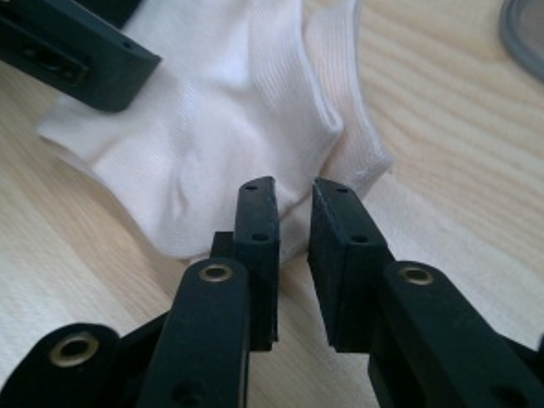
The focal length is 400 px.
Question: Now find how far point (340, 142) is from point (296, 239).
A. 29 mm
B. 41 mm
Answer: A. 29 mm

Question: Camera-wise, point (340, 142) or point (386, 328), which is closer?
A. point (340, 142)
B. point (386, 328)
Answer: B. point (386, 328)

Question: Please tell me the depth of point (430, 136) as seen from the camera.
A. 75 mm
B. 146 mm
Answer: B. 146 mm

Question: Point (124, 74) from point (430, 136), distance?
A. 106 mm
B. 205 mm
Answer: A. 106 mm

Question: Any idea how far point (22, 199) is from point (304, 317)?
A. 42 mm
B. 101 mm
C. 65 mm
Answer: B. 101 mm

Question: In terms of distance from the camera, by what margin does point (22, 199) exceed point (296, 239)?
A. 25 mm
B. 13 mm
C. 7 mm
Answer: A. 25 mm

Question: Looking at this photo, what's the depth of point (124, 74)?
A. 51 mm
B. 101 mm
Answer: B. 101 mm

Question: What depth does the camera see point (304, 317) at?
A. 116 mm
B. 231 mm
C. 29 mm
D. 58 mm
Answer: A. 116 mm

